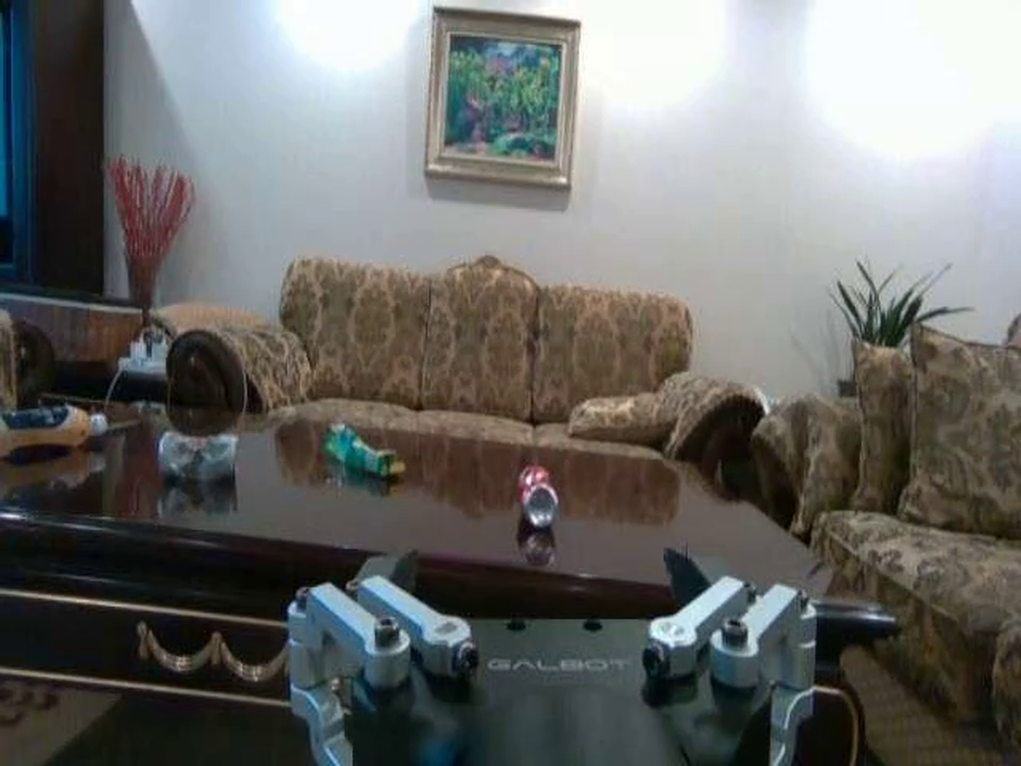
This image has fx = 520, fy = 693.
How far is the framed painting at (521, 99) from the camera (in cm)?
282.1
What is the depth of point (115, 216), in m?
2.92
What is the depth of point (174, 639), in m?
0.77
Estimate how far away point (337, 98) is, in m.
2.83
